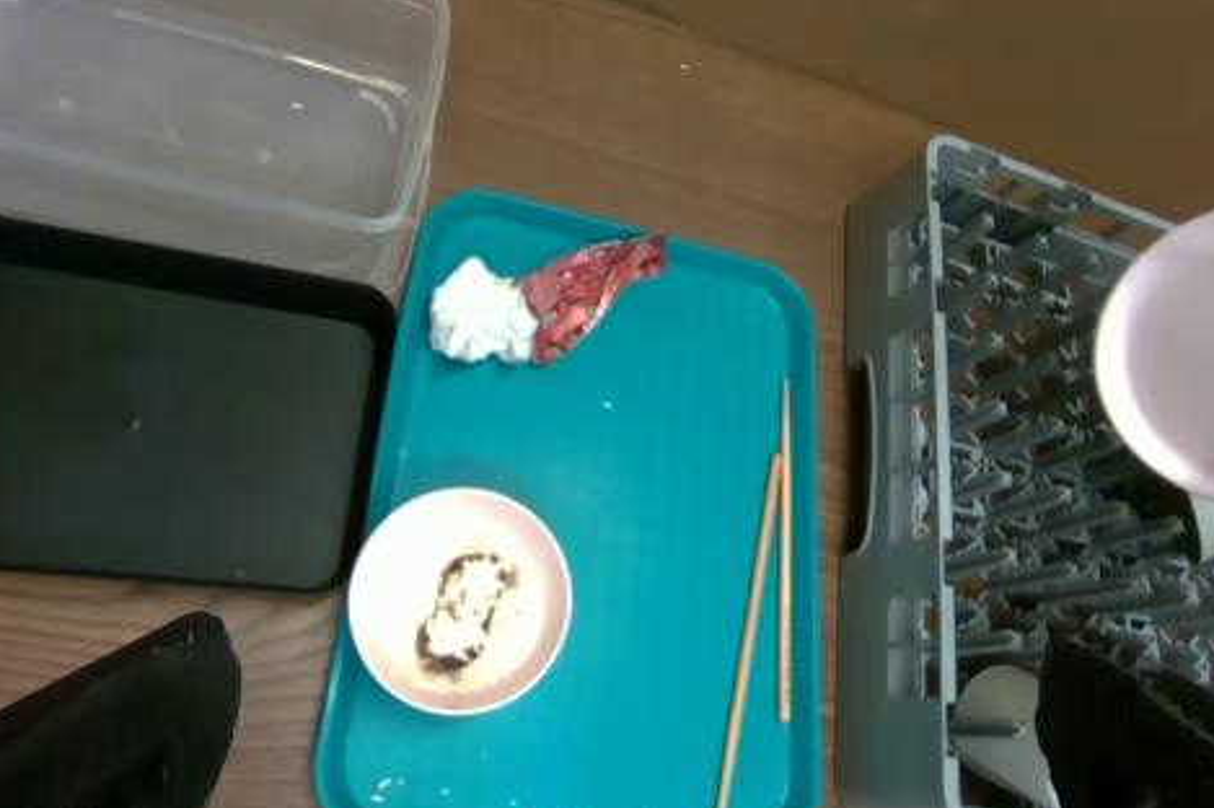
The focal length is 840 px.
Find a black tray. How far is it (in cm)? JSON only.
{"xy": [97, 397], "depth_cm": 46.8}
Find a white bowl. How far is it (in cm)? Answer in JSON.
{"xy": [451, 524], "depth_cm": 48.5}
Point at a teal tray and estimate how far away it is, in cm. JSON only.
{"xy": [625, 436], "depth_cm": 57.6}
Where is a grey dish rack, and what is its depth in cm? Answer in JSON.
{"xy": [992, 247], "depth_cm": 72.1}
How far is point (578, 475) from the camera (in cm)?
55.4
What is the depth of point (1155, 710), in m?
0.075
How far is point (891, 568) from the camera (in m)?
0.540
